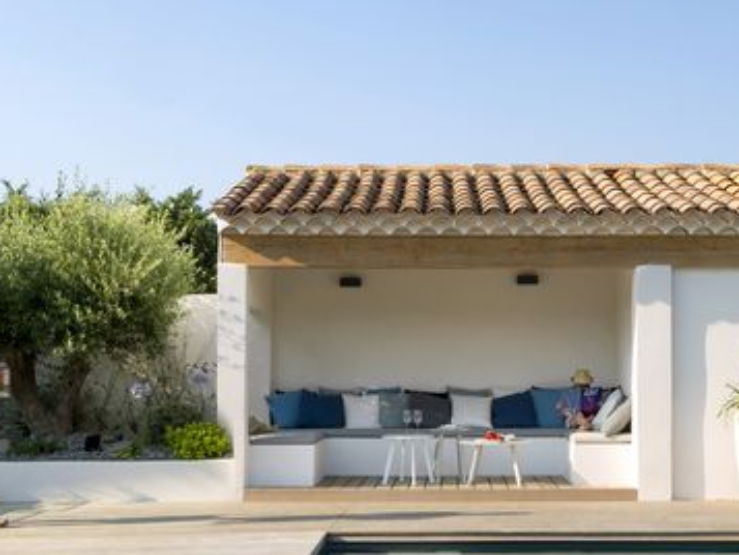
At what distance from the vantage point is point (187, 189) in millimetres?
32784

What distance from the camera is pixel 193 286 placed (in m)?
13.0

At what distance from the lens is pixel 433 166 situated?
1350 cm

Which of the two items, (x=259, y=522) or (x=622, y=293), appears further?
(x=622, y=293)

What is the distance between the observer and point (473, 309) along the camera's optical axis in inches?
545

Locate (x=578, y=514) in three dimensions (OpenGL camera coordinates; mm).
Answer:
(1757, -1988, -9642)

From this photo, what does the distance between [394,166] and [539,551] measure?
20.1 feet

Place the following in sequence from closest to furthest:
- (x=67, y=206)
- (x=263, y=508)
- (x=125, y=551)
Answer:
(x=125, y=551), (x=263, y=508), (x=67, y=206)

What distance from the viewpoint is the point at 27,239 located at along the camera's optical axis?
11931 mm

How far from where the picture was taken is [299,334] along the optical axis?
548 inches

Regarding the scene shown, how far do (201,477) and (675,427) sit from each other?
14.8ft

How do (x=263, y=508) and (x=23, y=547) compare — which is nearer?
(x=23, y=547)

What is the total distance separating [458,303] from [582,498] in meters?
3.70

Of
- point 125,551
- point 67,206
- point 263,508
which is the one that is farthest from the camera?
point 67,206

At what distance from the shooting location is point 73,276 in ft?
38.8

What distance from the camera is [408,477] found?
11.9 m

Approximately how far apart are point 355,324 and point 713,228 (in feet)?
15.6

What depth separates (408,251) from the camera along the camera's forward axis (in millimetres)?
11101

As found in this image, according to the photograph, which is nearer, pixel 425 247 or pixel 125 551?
pixel 125 551

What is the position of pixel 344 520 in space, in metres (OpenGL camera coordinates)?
(-0.20, -1.99, -9.44)

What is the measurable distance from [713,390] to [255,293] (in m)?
4.80

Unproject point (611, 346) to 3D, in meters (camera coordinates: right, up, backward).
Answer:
(2.85, -0.82, -13.63)

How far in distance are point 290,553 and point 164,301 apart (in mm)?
4894
